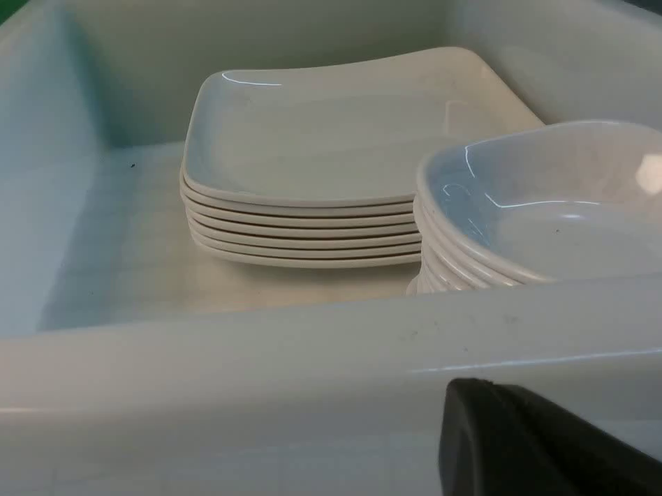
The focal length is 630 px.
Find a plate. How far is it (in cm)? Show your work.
Pixel: (313, 137)
Edge pixels: (185, 151), (531, 112)
Size in pixels = √((531 − 185)² + (151 − 112)²) = 348 px
Real size ≈ 23.1 cm
Distance = focal length × real size / size in pixels = 630 × 23.1 / 348 = 41.8 cm
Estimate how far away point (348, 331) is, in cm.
14.9
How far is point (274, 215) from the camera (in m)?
0.370
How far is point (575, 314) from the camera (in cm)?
14.8
